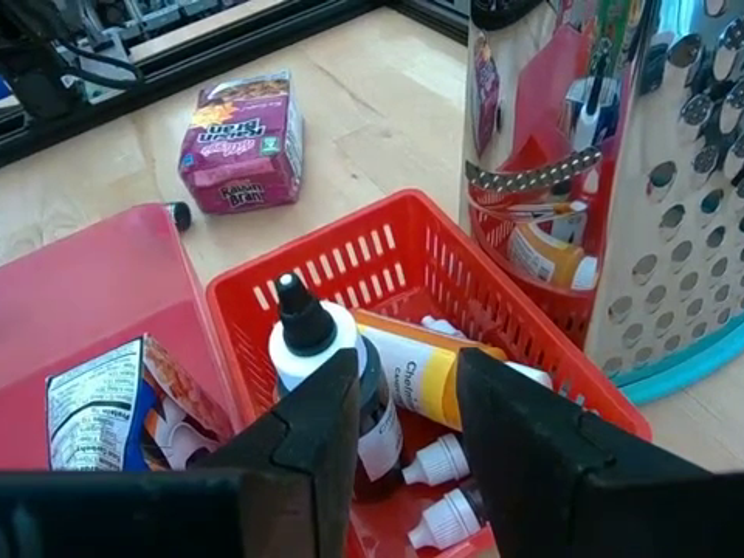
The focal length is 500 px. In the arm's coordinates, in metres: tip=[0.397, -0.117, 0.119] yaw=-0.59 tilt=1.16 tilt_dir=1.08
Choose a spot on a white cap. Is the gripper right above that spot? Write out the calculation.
White cap: at (439, 465)
Where the gripper would land: (443, 523)
Error right in the image ~ 0.001 m
Error up in the image ~ 0.022 m
Image right, in the arm's axes = (cos(yaw), sin(yaw)) = (cos(-0.59), sin(-0.59)) = (0.831, -0.556)
Image up, in the arm's axes = (-sin(yaw), cos(yaw)) = (0.556, 0.831)
Move = error right * image right + error up * image up = 0.001 * (0.831, -0.556) + 0.022 * (0.556, 0.831) = (0.013, 0.018) m
New position = tip + move = (0.397, -0.117) + (0.013, 0.018) = (0.410, -0.099) m
Length of the move = sqrt(0.013**2 + 0.018**2) = 0.022 m
Lined up (within 0.02 m)? 0.022 >= 0.02, so no
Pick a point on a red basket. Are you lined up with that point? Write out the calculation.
Red basket: at (391, 261)
Where the gripper would land: (443, 523)
Error right in the image ~ -0.012 m
Error up in the image ~ 0.123 m
Image right, in the arm's axes = (cos(yaw), sin(yaw)) = (cos(-0.59), sin(-0.59)) = (0.831, -0.556)
Image up, in the arm's axes = (-sin(yaw), cos(yaw)) = (0.556, 0.831)
Move = error right * image right + error up * image up = -0.012 * (0.831, -0.556) + 0.123 * (0.556, 0.831) = (0.058, 0.109) m
New position = tip + move = (0.397, -0.117) + (0.058, 0.109) = (0.455, -0.008) m
Length of the move = sqrt(0.058**2 + 0.109**2) = 0.123 m
Lined up (within 0.02 m)? 0.123 >= 0.02, so no
